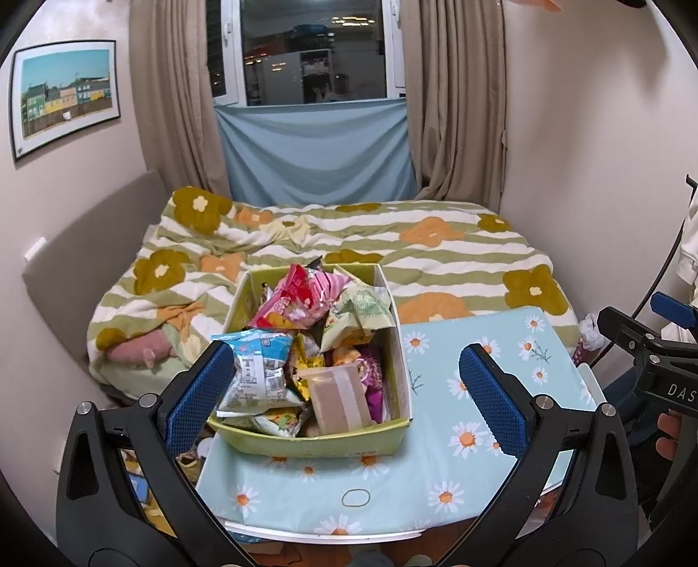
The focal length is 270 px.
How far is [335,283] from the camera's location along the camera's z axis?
1.224ft

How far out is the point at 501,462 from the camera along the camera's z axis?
0.27m

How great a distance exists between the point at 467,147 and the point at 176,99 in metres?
1.66

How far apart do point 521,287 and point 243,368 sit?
931 millimetres

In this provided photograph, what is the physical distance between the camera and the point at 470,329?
0.50m

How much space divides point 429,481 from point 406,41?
1.68 m

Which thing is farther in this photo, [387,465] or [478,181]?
[478,181]

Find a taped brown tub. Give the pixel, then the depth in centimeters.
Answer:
(338, 399), 30.7 centimeters

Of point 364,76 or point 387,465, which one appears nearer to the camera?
point 387,465

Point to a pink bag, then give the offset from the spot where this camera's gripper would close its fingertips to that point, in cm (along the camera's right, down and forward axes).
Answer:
(301, 301), offset (-5.7, 0.5, 20.2)

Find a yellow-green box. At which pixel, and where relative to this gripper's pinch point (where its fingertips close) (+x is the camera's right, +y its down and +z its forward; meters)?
(305, 440), offset (-0.044, 0.148, 0.112)

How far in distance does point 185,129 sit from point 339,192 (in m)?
1.04

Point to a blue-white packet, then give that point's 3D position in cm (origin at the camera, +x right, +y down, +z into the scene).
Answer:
(259,370), at (-10.4, 12.1, 29.2)

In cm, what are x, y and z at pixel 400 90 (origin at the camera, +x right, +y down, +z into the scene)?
(31.0, -105.0, 131.0)

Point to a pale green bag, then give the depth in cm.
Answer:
(357,309), 35.7 cm

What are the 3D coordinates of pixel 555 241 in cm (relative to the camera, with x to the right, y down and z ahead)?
(99.3, -13.0, 100.1)

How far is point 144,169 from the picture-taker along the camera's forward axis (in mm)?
1213

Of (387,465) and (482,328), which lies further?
(482,328)

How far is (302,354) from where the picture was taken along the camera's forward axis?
1.178 ft

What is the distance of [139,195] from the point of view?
3.581 ft

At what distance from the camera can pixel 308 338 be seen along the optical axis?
1.163 feet

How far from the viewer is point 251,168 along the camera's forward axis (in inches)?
60.17
